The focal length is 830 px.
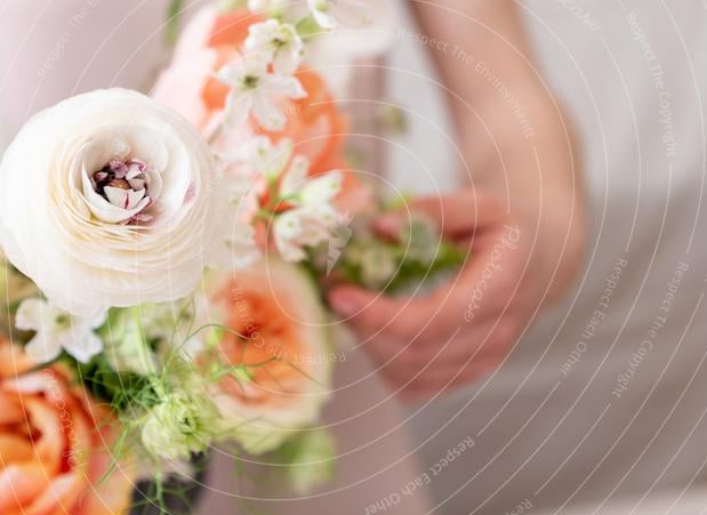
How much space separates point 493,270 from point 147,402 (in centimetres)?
15

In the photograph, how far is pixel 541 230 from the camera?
0.35m

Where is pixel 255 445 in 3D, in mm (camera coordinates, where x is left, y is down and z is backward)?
(38, 72, -316)

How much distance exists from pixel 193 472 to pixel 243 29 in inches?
6.4

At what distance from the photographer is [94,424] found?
0.97 feet

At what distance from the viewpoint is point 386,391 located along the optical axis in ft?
1.15

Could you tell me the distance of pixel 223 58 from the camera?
0.30 meters

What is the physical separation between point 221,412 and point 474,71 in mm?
176

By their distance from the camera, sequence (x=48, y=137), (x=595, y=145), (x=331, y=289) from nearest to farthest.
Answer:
(x=48, y=137), (x=331, y=289), (x=595, y=145)

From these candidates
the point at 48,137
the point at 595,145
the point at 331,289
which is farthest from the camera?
the point at 595,145

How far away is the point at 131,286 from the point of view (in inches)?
10.6

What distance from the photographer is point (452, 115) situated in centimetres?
36

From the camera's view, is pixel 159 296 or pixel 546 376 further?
pixel 546 376

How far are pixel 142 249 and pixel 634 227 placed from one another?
0.75ft

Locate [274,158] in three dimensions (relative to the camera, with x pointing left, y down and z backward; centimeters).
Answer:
(3, -4, -30)

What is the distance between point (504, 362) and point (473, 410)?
0.08 ft

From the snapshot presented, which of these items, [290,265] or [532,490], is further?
[532,490]

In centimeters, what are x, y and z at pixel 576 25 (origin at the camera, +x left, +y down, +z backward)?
(-10, -11, -38)

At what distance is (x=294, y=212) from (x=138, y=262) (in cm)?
6

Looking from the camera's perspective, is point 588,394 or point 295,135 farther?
point 588,394

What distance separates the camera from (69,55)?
33cm

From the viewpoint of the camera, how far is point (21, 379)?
30 cm

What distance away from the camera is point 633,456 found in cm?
37
